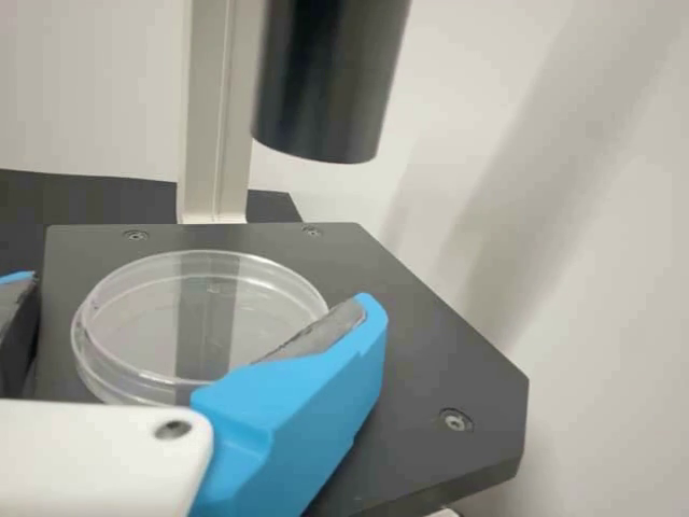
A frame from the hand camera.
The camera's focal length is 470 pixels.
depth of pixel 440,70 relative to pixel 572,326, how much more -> 79 mm
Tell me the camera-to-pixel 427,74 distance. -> 355 mm
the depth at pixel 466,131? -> 322 mm
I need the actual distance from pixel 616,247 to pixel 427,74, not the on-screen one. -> 192 mm
